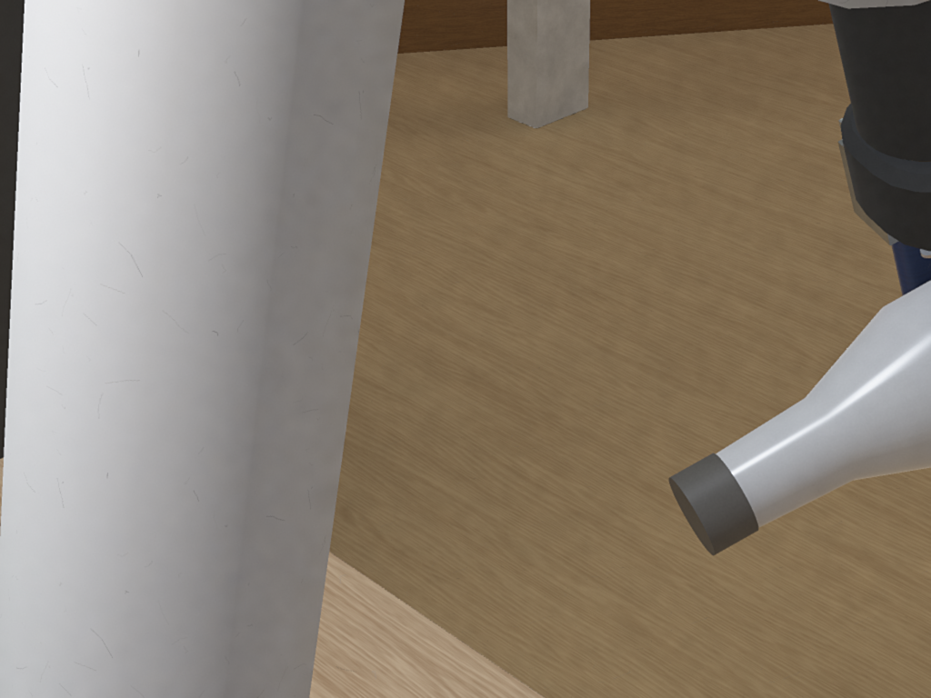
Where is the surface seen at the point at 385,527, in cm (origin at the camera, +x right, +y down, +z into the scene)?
(-11.5, 25.6, 241.1)

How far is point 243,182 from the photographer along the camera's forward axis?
1.073 feet

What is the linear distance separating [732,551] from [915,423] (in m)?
1.831

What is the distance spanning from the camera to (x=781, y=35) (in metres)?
4.106

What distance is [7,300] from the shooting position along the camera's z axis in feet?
7.282

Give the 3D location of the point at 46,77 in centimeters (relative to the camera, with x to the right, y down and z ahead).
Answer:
(-8.2, -5.3, 32.9)

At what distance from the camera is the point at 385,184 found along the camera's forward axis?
3.411m

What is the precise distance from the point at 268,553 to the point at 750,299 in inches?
104.71

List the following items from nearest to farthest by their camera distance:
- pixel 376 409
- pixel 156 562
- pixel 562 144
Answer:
1. pixel 156 562
2. pixel 376 409
3. pixel 562 144

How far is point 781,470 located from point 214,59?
0.298m

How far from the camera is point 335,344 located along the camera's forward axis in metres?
0.360

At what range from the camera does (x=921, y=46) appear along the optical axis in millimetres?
457

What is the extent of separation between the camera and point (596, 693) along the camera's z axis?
6.904 feet

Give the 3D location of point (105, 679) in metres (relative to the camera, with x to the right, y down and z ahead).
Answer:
(-0.079, 0.073, 0.372)

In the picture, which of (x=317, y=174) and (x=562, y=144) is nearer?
(x=317, y=174)

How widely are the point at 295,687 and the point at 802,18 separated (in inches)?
155.74

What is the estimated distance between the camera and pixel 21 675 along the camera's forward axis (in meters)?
0.383

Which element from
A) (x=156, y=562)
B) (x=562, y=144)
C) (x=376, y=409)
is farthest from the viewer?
(x=562, y=144)

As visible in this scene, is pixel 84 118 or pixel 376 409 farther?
pixel 376 409

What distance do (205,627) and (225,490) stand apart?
0.034m

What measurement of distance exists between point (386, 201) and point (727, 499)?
282.3 centimetres

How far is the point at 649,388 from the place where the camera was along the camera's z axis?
2.720m
